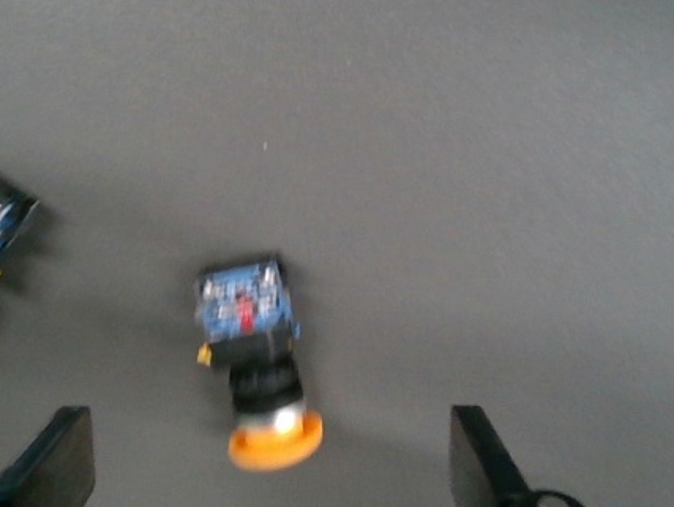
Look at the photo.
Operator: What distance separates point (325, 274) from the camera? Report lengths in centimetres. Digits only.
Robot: 26.3
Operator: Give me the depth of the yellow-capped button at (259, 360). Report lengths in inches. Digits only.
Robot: 9.4
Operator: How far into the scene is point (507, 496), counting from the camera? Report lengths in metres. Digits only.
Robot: 0.117
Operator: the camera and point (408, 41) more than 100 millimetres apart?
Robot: yes
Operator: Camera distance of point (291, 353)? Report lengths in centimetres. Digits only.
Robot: 24.6
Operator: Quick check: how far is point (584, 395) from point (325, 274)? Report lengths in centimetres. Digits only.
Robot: 12.7
